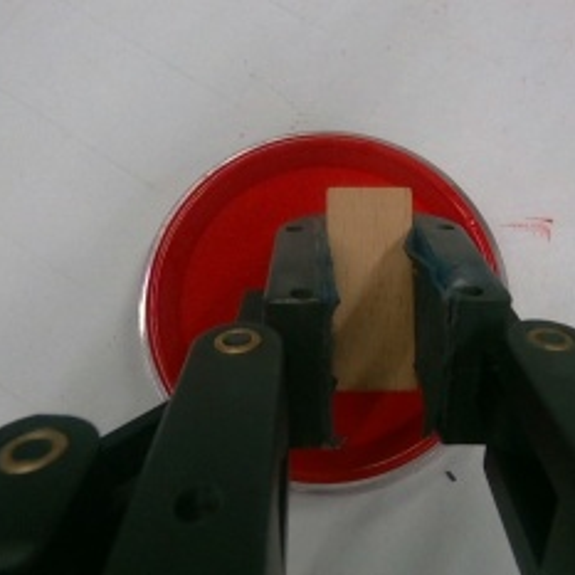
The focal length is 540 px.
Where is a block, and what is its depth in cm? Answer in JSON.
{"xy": [371, 277], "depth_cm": 9.7}
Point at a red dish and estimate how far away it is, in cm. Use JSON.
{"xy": [223, 262], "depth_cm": 11.8}
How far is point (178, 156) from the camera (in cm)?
13.6
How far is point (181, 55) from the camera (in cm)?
14.2
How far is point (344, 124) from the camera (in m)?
0.138
